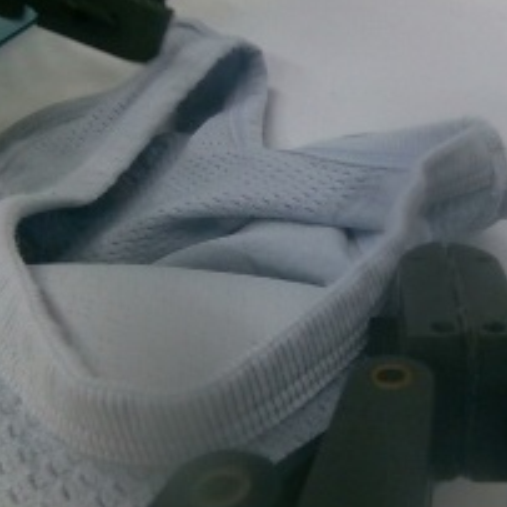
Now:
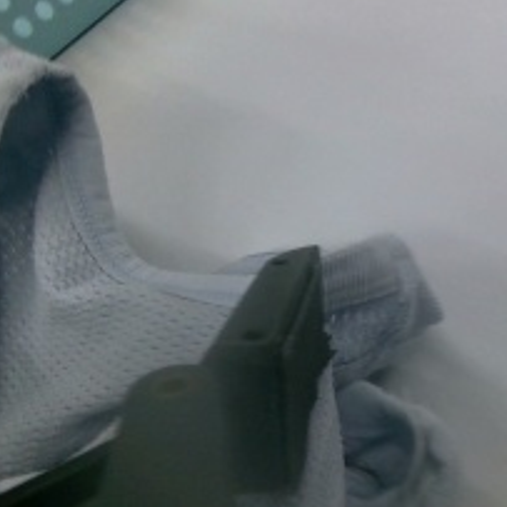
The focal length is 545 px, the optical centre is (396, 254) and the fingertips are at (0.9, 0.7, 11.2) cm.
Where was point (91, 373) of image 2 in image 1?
[202, 197]
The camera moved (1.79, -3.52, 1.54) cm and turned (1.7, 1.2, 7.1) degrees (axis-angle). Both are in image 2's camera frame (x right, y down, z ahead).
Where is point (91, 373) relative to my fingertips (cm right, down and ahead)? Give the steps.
Match in image 1: (202, 197)
Lens distortion: small
With the camera's turn undone = (202, 197) rotated by (-1.7, -1.2, -7.1) degrees = (185, 238)
Shift in y = 238 - 373 = -135 px
Pixels from centre = 238 - 254 = -16 px
Depth = (focal length · move down - pixels from centre · move ahead) / shift = (545 · (-3.52) - (-16) · 1.54) / (-135) = (-1918.4 - (-24.64)) / (-135) = -1893.76 / (-135) = 14.0 cm
Right of the camera = (x - centre x) · depth / focal length = (91 - 396) · 14.0 / 545 = -7.8 cm
Down from the camera = (y - centre y) · depth / focal length = (373 - 254) · 14.0 / 545 = 3.1 cm
From the fingertips = (right, down, depth) - fingertips = (-7.8, 3.1, 14.0) - (0.9, 0.7, 11.2) = (-8.7, 2.4, 2.8) cm
Between the fingers? no
